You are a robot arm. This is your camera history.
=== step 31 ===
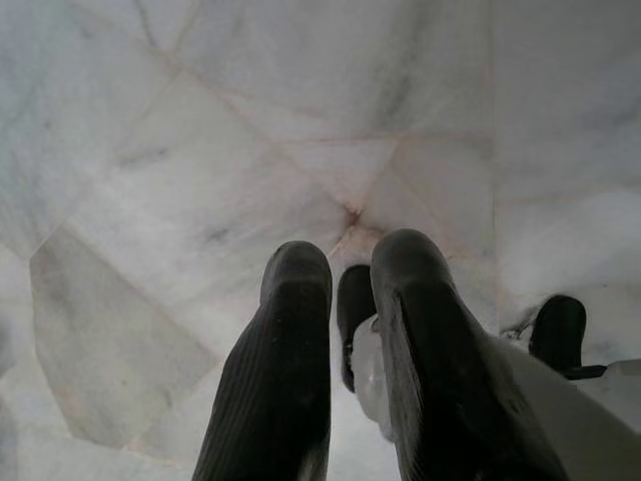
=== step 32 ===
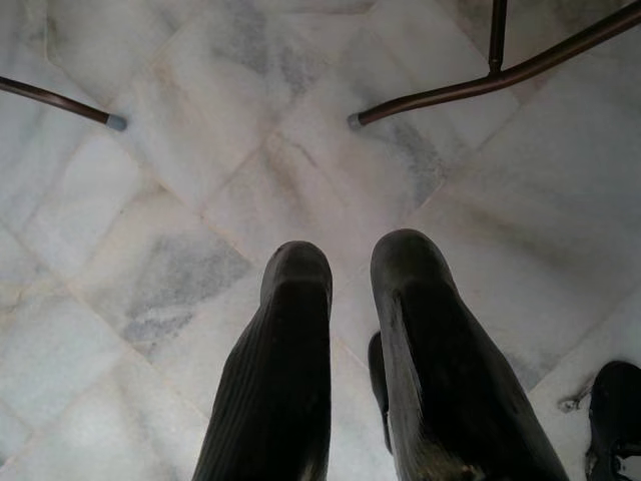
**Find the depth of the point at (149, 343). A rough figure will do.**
69 cm

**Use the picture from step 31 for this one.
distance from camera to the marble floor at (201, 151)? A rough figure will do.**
63 cm

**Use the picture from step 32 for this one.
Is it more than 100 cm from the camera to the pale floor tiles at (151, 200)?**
nope

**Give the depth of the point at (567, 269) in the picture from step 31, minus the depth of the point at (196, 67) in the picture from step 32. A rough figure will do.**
-11 cm

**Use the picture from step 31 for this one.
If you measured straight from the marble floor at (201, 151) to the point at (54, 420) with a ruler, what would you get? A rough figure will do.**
50 cm

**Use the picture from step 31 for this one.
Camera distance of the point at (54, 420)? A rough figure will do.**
66 cm

